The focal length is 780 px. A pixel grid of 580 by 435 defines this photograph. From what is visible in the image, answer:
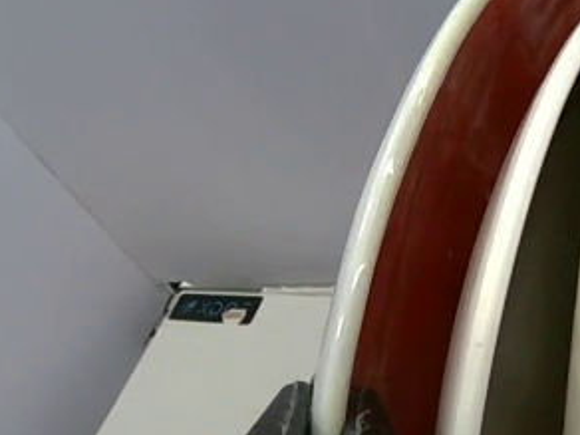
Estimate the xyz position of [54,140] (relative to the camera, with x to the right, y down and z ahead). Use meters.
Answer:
(-0.213, -0.068, 0.747)

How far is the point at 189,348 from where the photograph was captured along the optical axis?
0.77 meters

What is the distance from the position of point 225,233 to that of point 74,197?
0.16 metres

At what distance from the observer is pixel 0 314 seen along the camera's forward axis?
0.73m

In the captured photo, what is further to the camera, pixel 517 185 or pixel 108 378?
pixel 108 378

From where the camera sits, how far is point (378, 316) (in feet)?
0.43

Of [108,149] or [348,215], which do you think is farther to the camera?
[108,149]

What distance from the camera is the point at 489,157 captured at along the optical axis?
154 mm

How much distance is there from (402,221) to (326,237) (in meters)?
0.57

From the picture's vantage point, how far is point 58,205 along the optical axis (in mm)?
790

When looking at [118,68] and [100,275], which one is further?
[100,275]

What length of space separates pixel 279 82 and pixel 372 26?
3.73 inches

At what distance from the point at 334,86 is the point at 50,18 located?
0.23 metres

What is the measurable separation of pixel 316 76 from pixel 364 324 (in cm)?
46.2

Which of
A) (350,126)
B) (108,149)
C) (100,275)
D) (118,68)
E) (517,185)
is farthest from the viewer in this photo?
(100,275)

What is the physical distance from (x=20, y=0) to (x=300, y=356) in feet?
1.17

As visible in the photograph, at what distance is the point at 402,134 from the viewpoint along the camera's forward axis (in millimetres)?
136

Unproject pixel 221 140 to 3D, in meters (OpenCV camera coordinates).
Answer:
(-0.055, -0.062, 0.663)

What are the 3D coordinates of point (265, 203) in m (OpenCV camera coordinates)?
(-0.021, -0.011, 0.705)

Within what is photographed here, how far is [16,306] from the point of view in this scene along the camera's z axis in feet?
2.45

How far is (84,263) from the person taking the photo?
809 millimetres

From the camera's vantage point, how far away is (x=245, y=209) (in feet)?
2.37

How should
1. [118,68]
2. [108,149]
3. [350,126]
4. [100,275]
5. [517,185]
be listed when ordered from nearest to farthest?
[517,185] < [350,126] < [118,68] < [108,149] < [100,275]
